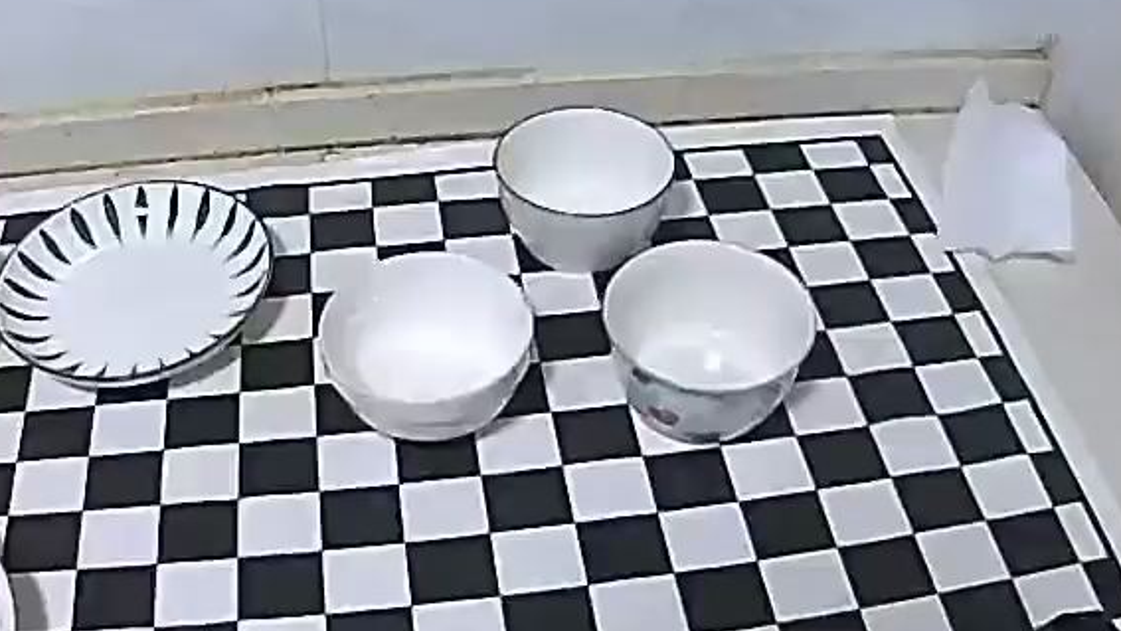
Which side edge, right or left, would the white tissue leave the frame through if it took the longest horizontal path out?
left
Is a right pan the correct fix for the white tissue being off-centre?
yes
